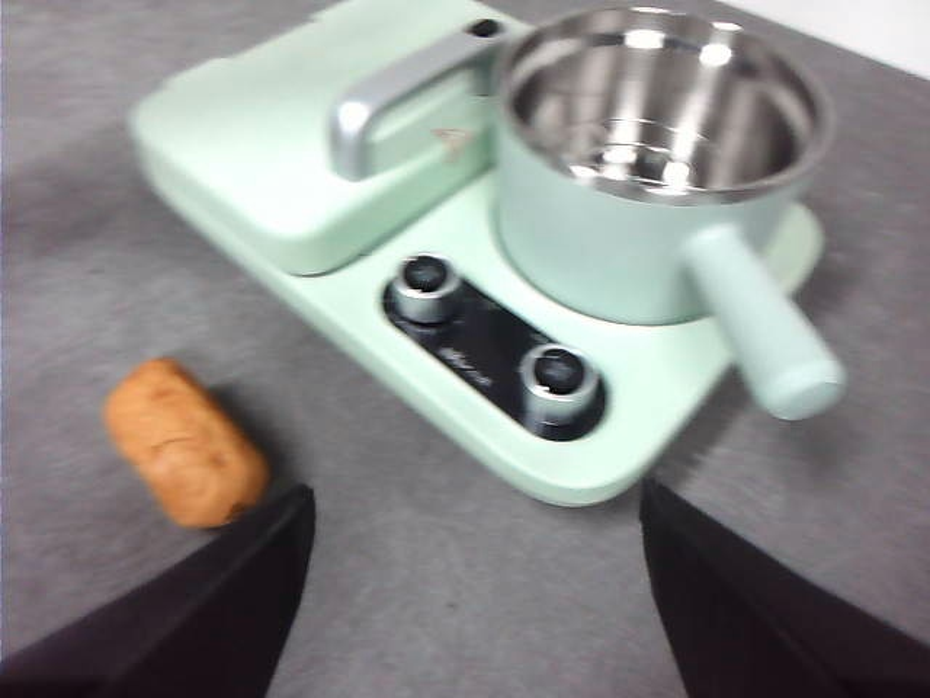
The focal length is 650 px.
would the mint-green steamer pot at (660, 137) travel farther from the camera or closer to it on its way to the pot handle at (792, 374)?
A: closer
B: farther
A
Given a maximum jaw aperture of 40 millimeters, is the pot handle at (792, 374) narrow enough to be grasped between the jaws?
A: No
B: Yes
B
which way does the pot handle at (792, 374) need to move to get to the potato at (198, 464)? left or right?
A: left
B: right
A
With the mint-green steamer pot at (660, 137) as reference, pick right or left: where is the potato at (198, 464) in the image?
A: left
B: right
A
